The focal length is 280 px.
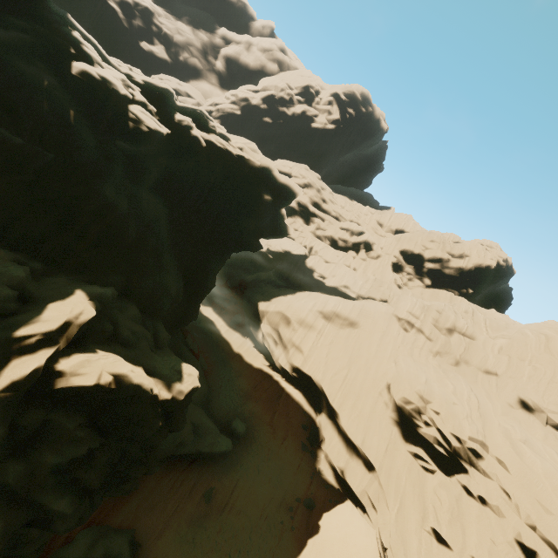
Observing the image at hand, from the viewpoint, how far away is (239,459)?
2038 cm

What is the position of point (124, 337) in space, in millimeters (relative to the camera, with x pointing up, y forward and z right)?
(-2541, 12047, -6682)

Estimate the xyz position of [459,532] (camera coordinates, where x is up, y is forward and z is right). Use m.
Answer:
(-14.36, 15.82, 10.21)

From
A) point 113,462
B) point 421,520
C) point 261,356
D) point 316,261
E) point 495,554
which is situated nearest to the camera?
point 113,462

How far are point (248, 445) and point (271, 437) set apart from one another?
2.37m

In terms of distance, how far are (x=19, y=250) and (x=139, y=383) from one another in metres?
7.07

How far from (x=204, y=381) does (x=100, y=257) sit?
14435mm

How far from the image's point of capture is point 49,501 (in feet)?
27.1

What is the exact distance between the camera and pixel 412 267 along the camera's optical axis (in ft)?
137

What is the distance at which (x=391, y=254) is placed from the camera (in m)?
41.9

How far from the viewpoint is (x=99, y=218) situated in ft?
42.9

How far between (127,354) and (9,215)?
22.8 feet

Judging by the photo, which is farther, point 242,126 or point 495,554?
point 242,126

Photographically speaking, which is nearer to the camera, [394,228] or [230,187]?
[230,187]

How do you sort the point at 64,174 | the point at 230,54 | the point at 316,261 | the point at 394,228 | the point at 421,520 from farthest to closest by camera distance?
the point at 230,54, the point at 394,228, the point at 316,261, the point at 421,520, the point at 64,174

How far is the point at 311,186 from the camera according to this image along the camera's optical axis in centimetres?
4822

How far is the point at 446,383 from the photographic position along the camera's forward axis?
22.8 m

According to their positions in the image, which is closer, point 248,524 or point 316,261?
point 248,524

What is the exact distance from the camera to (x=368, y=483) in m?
19.9

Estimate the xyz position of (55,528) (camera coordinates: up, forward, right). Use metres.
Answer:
(-7.44, 8.30, -6.66)

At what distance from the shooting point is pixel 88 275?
12641 millimetres

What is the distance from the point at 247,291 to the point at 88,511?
30057 millimetres

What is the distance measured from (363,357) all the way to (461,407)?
331 inches
